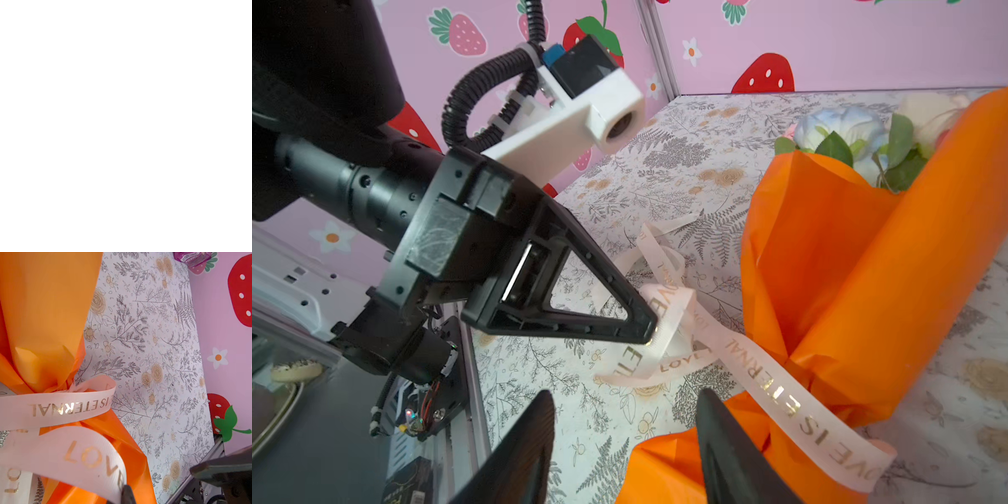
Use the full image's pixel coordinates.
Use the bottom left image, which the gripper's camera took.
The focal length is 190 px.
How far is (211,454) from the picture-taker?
0.55 m

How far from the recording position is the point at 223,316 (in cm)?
57.8

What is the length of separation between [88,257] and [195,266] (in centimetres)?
64.4

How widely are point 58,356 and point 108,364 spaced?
18.3cm

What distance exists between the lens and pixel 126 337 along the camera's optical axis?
33.8cm

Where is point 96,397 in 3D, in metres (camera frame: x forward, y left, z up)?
(0.175, 0.028, -0.018)

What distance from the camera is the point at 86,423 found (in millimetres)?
176

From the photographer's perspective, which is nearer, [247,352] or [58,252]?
[58,252]

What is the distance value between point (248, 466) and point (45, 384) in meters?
0.16

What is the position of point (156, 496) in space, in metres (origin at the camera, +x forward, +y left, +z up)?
(0.351, -0.058, -0.213)

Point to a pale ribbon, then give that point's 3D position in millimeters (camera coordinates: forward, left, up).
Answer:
[64, 408], at (155, 52, -24)

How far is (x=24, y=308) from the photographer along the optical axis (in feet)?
0.37

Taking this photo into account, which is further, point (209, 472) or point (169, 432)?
point (169, 432)

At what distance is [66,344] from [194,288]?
631 millimetres

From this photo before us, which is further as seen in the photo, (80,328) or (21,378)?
(21,378)

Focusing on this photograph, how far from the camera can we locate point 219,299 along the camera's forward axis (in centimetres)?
58.0

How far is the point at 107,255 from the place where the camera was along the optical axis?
0.33m

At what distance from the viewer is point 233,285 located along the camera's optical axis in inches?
21.74
